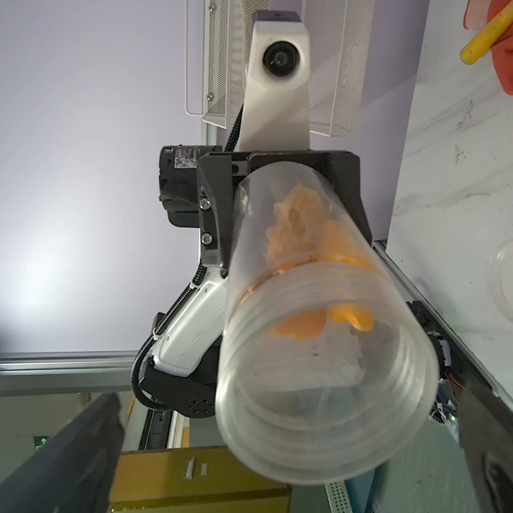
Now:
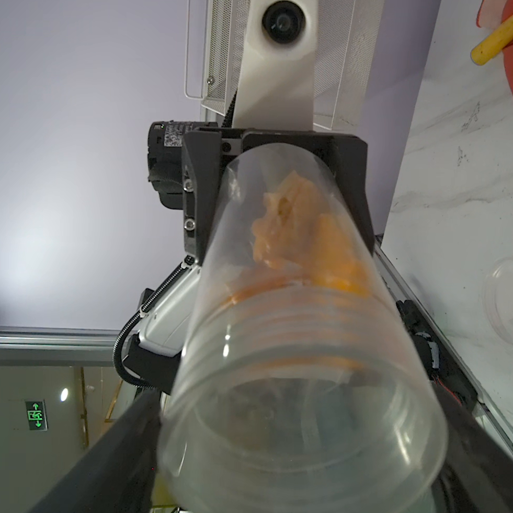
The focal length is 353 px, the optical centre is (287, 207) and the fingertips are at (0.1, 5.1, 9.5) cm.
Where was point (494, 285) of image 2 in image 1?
[498, 268]
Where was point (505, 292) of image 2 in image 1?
[510, 276]
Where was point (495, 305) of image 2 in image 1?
[501, 289]
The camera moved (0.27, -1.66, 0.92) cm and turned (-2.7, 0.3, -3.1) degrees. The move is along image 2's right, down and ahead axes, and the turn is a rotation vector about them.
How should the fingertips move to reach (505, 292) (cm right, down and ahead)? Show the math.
In image 1: (510, 276)
Lens distortion: small, but non-square pixels can throw off triangulation
Depth by eye ≈ 28.0 cm
Right of the camera ≈ 17.3 cm
Down from the camera ≈ 6.3 cm
From the fingertips = (right, down, depth) - fingertips = (17.3, 6.3, 28.0) - (0.1, 5.1, 9.5) = (17.2, 1.2, 18.5) cm
If I closed now, would that point be between the fingertips? no
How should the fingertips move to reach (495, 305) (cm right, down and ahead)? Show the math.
In image 1: (501, 289)
Lens distortion: small
Without the rotation = (501, 289) rotated by (2.7, -0.3, 3.1) degrees = (492, 283)
Parallax in y = 283 - 305 = -22 px
Pixels from centre = 283 - 207 = 76 px
Depth = (focal length × move down - pixels from centre × move ahead) / parallax = (353 × (-1.66) - 76 × 0.92) / (-22) = (-585.98 - 69.92) / (-22) = -655.9 / (-22) = 29.8 cm
Right of the camera ≈ 17.6 cm
Down from the camera ≈ 7.7 cm
From the fingertips = (right, down, depth) - fingertips = (17.6, 7.7, 29.8) - (0.1, 5.1, 9.5) = (17.5, 2.6, 20.3) cm
If I closed now, would that point be between the fingertips? no
